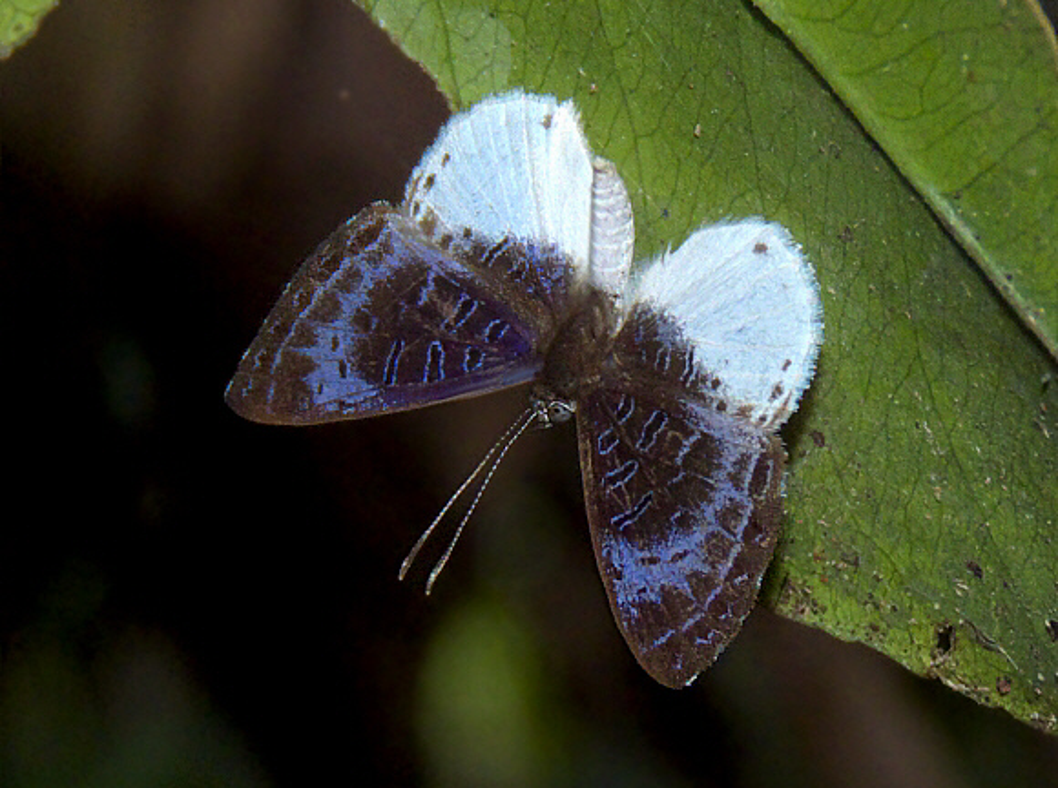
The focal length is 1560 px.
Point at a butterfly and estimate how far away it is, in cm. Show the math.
Pixel: (582, 354)
Edges: (363, 212), (779, 502)
Apparent size = sqrt((779 - 363)^2 + (502 - 212)^2) = 507 px
Actual size: about 2.7 cm
Depth = focal length * actual size / apparent size = 1560 * 2.7 / 507 = 8.3 cm
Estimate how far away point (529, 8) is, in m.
0.080
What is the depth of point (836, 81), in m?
0.080
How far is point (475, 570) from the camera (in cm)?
12.0
